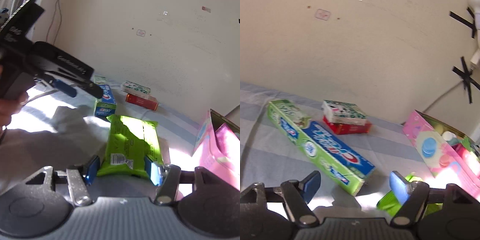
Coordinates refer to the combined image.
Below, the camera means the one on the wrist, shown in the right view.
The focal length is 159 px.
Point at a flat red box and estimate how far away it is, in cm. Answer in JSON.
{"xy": [349, 128], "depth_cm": 30.3}
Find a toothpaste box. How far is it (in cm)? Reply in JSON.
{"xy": [318, 142], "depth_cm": 20.0}
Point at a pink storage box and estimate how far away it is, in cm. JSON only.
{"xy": [439, 153], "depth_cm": 30.4}
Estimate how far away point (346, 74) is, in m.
0.397
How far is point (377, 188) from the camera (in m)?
0.215
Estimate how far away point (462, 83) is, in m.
0.463
